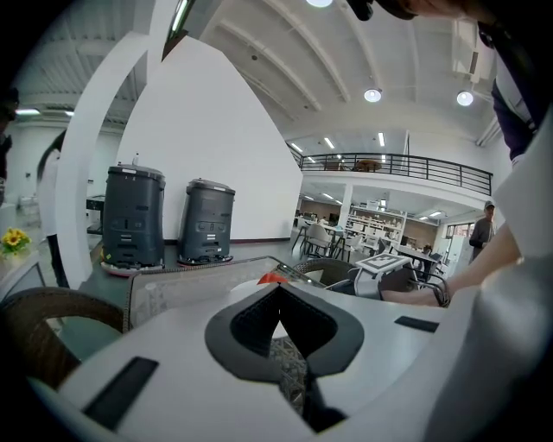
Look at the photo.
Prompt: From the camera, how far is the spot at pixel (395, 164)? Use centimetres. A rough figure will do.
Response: 354

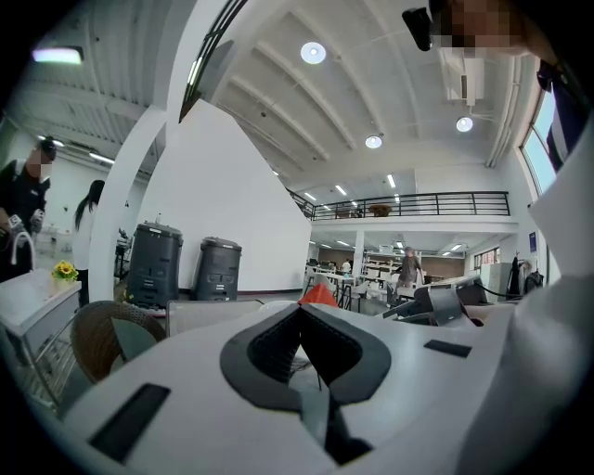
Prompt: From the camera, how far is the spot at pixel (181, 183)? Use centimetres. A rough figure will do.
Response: 180

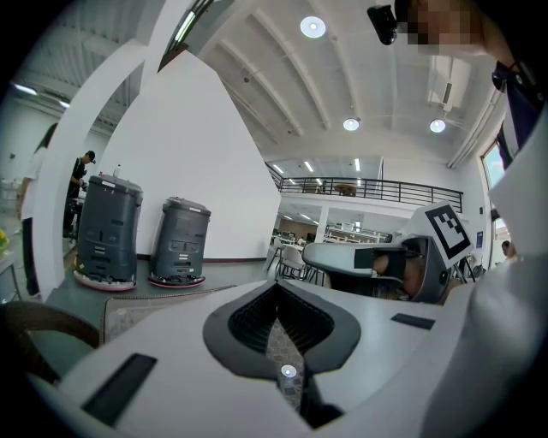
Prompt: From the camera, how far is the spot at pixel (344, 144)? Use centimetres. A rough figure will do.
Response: 486

